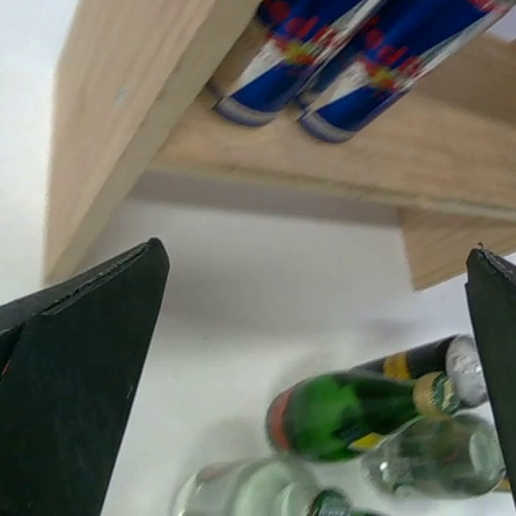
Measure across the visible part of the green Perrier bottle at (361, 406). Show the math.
Real size: about 5.4 cm
Edge pixels: (354, 370), (369, 448)
Size in the image = sqrt((369 - 354)^2 + (448 - 370)^2) = 79 px
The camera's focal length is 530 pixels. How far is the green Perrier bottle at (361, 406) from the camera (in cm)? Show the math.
Distance from the camera = focal length * real size / size in the image = 530 * 5.4 / 79 = 36.2 cm
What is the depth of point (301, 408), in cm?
39.9
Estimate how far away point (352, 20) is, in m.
0.233
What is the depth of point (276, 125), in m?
0.309
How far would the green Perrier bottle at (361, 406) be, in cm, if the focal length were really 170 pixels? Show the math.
Distance from the camera = focal length * real size / size in the image = 170 * 5.4 / 79 = 11.6 cm
